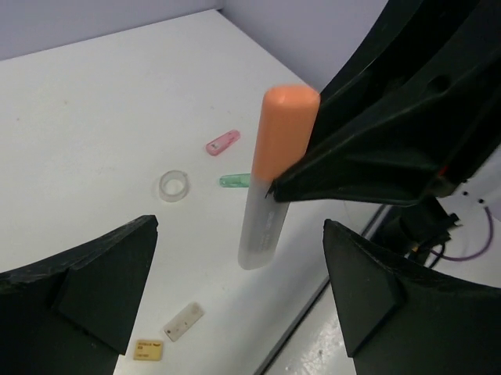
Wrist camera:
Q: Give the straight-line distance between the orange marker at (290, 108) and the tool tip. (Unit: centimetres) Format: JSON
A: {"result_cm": 6.1}
